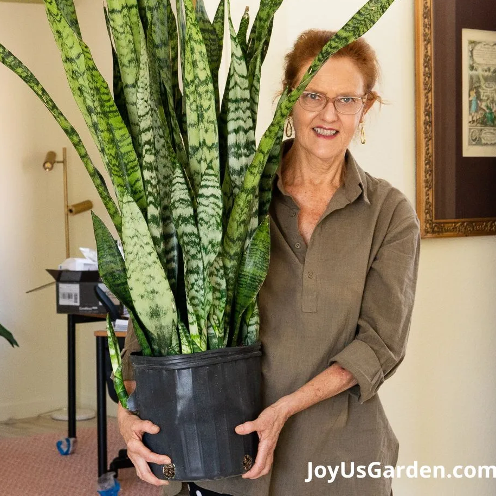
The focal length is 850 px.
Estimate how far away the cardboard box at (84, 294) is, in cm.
415.2
